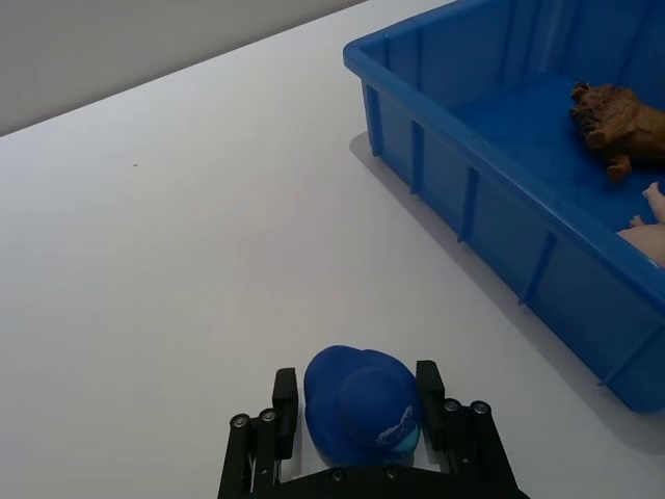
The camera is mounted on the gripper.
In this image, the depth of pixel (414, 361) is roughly 19.4 cm.
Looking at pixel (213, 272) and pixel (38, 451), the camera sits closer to pixel (38, 451).
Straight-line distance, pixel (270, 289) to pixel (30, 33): 33.9 cm.
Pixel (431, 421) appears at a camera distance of 15.6 cm.
